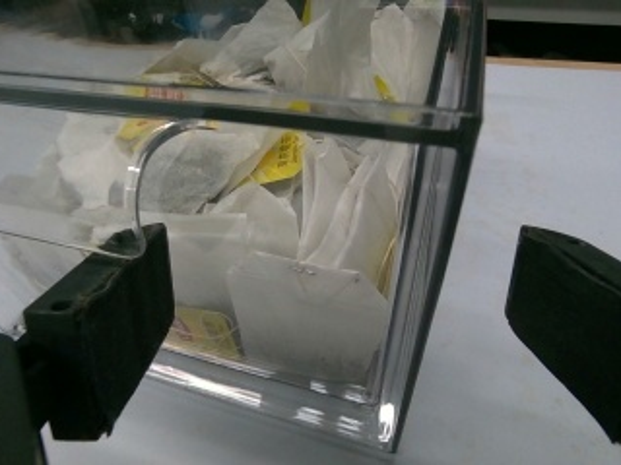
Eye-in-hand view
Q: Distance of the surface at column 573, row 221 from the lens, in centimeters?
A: About 19.2 cm.
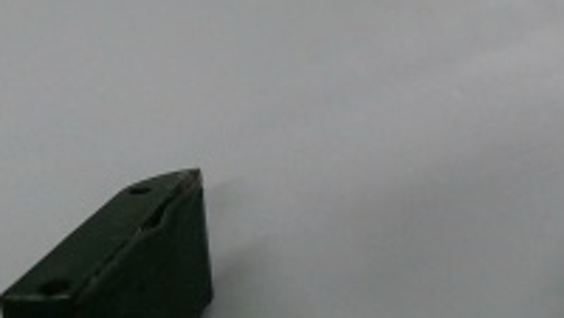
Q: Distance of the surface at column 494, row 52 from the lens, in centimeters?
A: About 12.9 cm.
